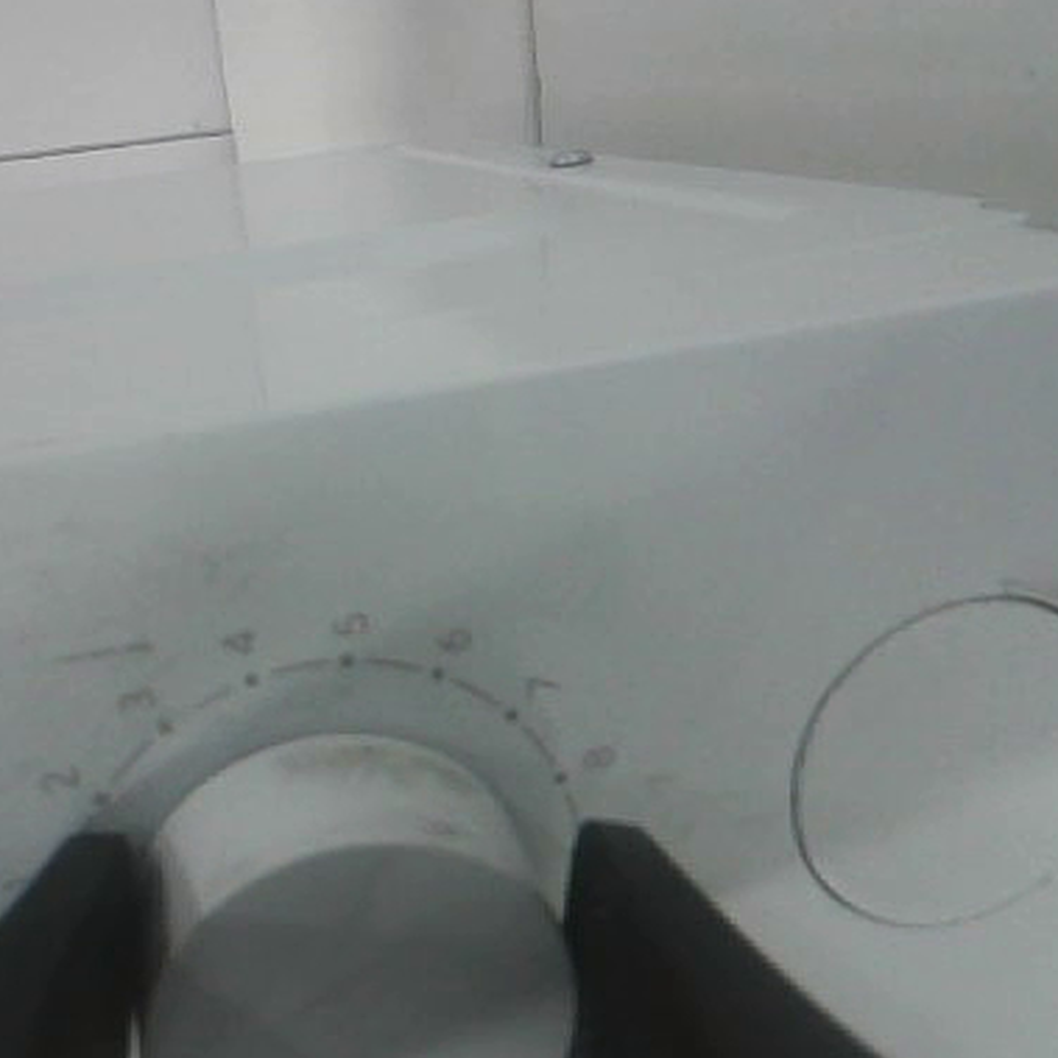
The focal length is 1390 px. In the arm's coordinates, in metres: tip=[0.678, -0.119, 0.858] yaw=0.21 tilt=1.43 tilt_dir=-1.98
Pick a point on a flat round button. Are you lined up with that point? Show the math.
Flat round button: at (953, 757)
Spot straight below the gripper: (341, 942)
Error right in the picture ≈ -0.003 m
Error up in the picture ≈ -0.010 m (measured parallel to the ground, though from here the point appears above the landing spot)
Picture right, in the arm's axes = (cos(yaw), sin(yaw)) = (cos(0.21), sin(0.21)) = (0.978, 0.208)
Picture up, in the arm's axes = (-sin(yaw), cos(yaw)) = (-0.208, 0.978)
Move = error right × picture right + error up × picture up = -0.003 × (0.978, 0.208) + (-0.010) × (-0.208, 0.978) = (-0.001, -0.010) m
Target = tip + move = (0.678, -0.119) + (-0.001, -0.010) = (0.677, -0.129) m
Distance to move = √((-0.001)² + (-0.010)²) = 0.010 m
Lined up (within 0.02 m)? 0.010 < 0.02, so yes
